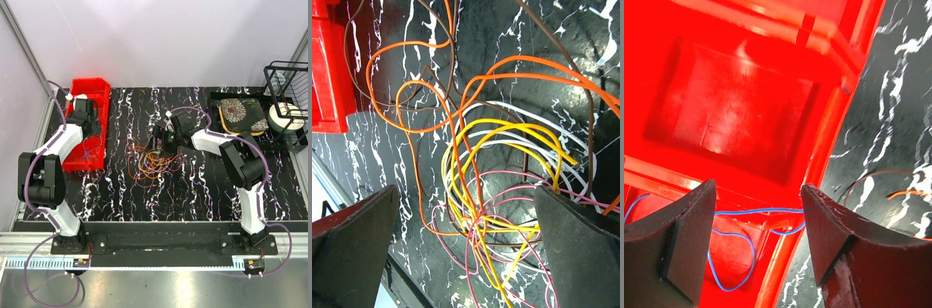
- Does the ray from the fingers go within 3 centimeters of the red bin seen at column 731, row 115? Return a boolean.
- false
